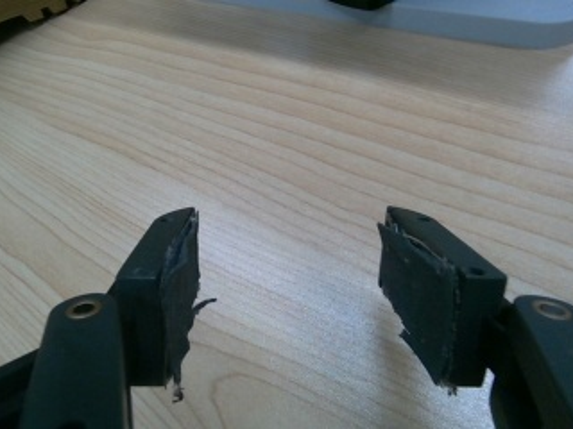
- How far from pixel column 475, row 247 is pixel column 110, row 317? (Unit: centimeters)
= 11.7
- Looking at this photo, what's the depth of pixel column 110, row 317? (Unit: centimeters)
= 6.1
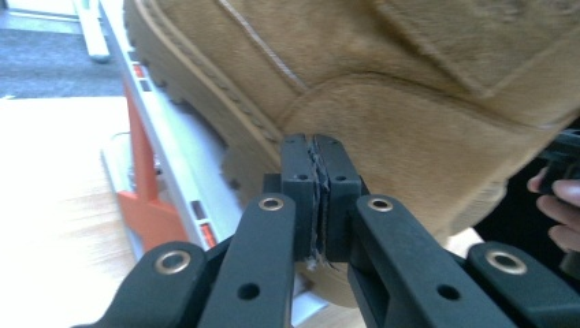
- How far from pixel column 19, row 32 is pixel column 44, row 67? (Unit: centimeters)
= 20.6
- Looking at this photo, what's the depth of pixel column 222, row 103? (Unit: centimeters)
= 13.6
